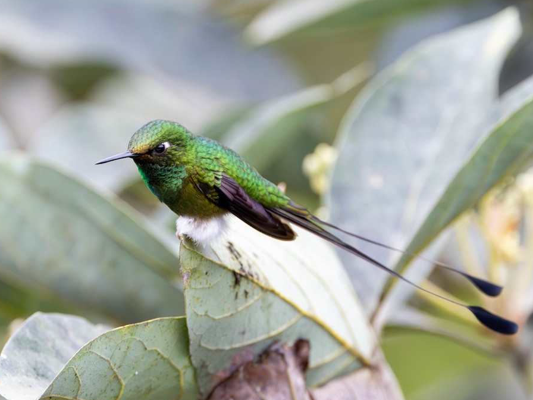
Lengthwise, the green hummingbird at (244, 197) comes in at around 12.2 cm.
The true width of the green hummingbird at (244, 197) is 2.4 cm.
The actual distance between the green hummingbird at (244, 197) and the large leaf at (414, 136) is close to 7.7 cm.
